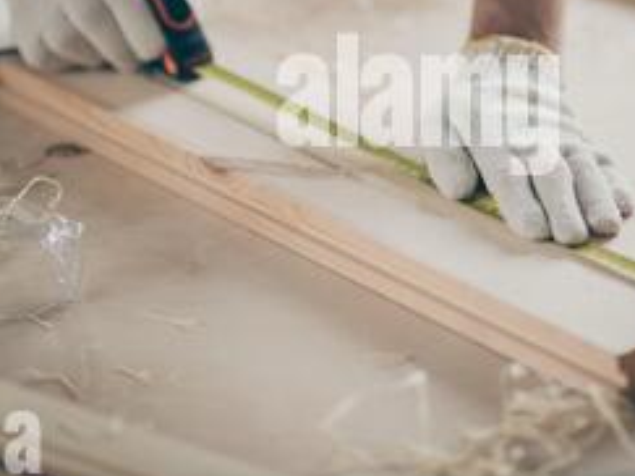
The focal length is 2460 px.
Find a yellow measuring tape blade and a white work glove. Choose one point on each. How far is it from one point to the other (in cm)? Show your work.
Yellow measuring tape blade: at (487, 205), depth ≈ 150.5 cm
White work glove: at (523, 147), depth ≈ 148.9 cm
Offset in the image plane ≈ 4.1 cm
Depth offset = 150.5 - 148.9 = 1.6 cm
Straight-line distance = sqrt(offset in the image plane^2 + depth offset^2) = sqrt(4.1^2 + 1.6^2) = 4.4 cm
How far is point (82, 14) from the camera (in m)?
1.67
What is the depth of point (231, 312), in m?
1.45
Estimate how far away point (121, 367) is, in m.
1.40
